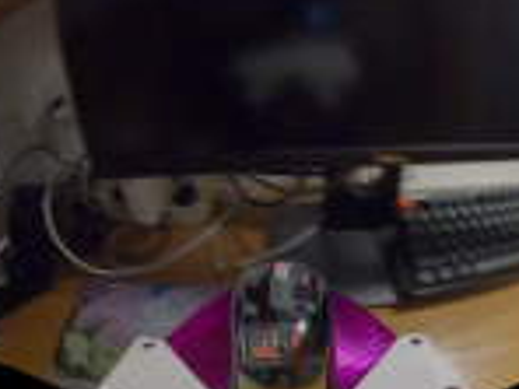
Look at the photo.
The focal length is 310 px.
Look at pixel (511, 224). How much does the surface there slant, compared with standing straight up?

75°

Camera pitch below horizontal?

37°

